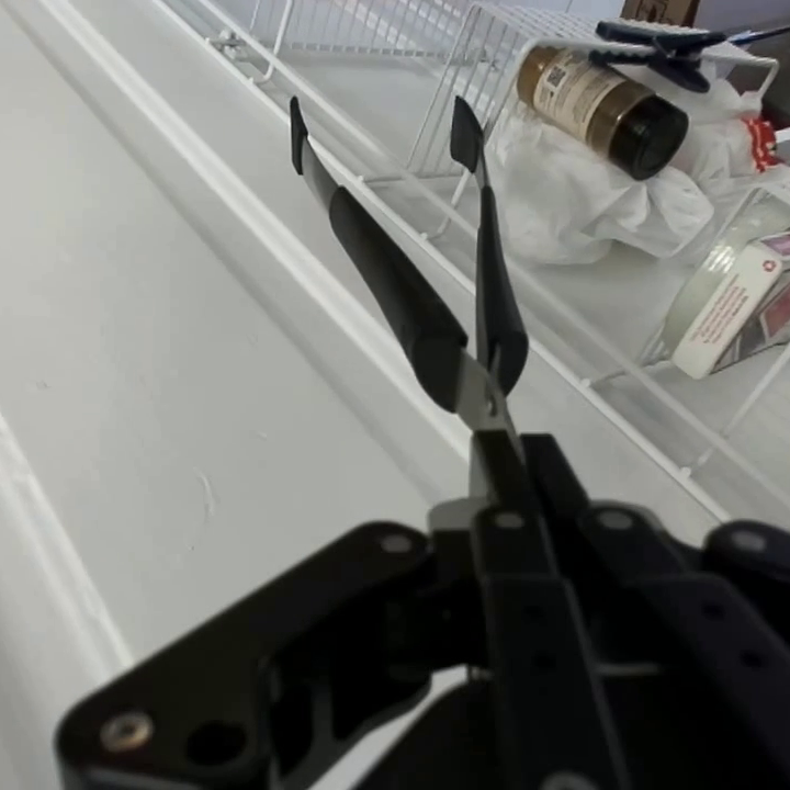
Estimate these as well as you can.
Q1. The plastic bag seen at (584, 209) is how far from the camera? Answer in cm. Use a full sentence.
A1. The plastic bag seen at (584, 209) is at a depth of 47.2 centimeters.

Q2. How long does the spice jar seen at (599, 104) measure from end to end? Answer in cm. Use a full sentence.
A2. Judging from the image, the spice jar seen at (599, 104) is about 10.8 centimeters long.

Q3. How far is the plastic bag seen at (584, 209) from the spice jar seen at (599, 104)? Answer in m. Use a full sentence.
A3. The distance from the plastic bag seen at (584, 209) to the spice jar seen at (599, 104) is 0.059 meters.

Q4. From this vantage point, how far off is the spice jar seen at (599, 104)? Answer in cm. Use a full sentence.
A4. The estimated depth of the spice jar seen at (599, 104) from the camera is 46.5 centimeters.

